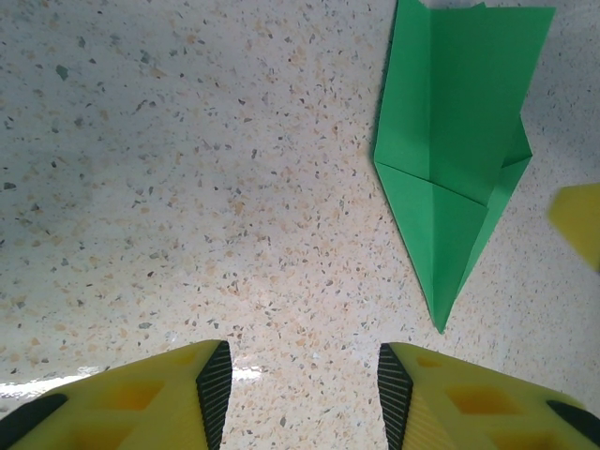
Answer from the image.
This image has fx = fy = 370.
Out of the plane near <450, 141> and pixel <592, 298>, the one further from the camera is pixel <592, 298>.
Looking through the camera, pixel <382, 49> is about 19 centimeters away.
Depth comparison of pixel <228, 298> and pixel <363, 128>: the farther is pixel <363, 128>.
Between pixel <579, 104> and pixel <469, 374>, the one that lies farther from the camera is pixel <579, 104>.
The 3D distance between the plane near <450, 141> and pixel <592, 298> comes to 35 centimeters.
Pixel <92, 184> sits 13 centimeters from the camera.
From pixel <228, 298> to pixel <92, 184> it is 7 centimeters.
